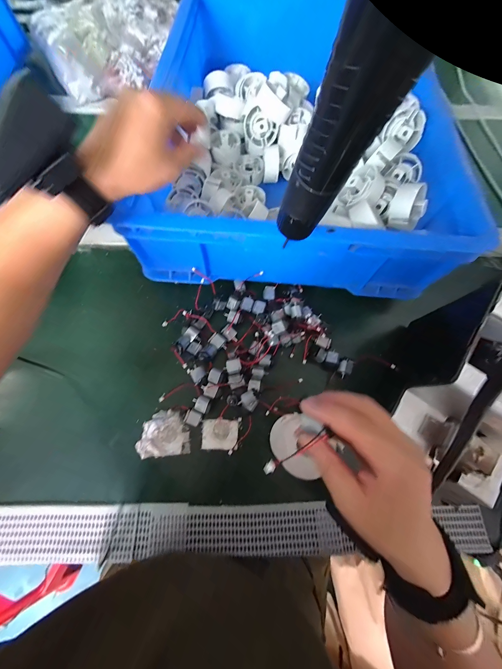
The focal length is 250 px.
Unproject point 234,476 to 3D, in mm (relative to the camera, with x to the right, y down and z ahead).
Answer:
(-29, 239, 418)

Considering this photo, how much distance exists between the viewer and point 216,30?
0.529 meters

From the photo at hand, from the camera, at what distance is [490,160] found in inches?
19.44

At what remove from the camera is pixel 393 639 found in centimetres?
22.7

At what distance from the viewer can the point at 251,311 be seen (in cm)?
36.4

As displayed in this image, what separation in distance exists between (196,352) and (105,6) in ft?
2.804

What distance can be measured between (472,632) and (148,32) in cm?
103.9

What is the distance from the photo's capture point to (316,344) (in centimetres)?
35.7

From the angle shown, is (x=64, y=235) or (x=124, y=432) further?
(x=124, y=432)

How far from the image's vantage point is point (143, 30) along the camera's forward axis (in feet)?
1.770

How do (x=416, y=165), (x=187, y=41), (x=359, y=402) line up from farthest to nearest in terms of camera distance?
(x=187, y=41) → (x=416, y=165) → (x=359, y=402)

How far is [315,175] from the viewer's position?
0.142 metres

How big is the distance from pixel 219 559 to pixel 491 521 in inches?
13.18

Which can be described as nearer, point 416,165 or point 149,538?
point 149,538

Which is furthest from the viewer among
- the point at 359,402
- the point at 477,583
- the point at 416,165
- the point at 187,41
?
the point at 477,583

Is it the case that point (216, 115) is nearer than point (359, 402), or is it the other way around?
point (359, 402)

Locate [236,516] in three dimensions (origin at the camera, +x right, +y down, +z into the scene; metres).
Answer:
(-0.018, 0.220, 0.303)

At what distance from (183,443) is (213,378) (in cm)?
9.1

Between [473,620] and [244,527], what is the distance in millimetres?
204

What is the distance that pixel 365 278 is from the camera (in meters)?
0.331

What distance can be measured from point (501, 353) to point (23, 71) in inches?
42.37

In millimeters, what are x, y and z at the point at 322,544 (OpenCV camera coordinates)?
(83, 246, 294)

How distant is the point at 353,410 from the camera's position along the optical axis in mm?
166
